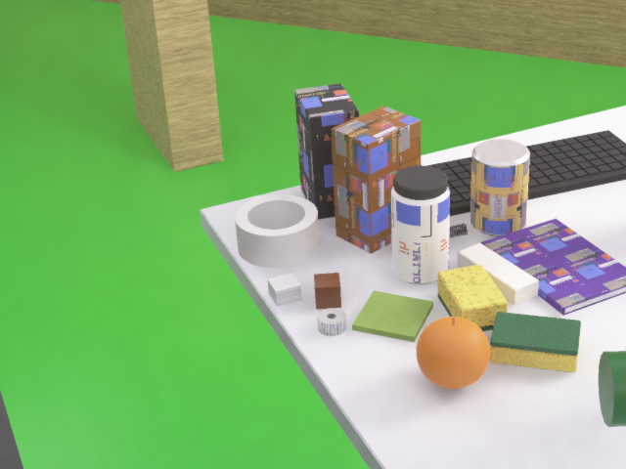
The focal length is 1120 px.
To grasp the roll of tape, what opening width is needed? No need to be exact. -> To fit around the roll of tape, the fingers should spread 0.1 m.
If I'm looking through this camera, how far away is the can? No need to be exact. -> The can lies at roughly 1.4 m from the camera.
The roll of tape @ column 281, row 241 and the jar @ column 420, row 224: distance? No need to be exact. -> The roll of tape @ column 281, row 241 and the jar @ column 420, row 224 sit about 0.2 m from each other.
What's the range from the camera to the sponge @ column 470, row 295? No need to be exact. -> The sponge @ column 470, row 295 sits 1.3 m from the camera.
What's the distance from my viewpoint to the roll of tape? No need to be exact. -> In this image, the depth of the roll of tape is roughly 1.4 m.
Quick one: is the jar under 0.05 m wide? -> no
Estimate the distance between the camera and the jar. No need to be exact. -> The camera is separated from the jar by 1.3 m.
